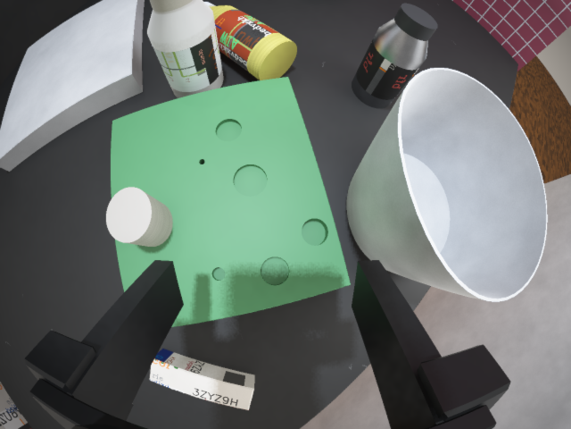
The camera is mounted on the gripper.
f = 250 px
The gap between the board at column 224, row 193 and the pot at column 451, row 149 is 1.4 centimeters.
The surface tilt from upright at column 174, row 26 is 29 deg.
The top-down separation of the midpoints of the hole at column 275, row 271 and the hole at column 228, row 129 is 10.4 centimeters.
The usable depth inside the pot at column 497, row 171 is 9.5 centimeters.
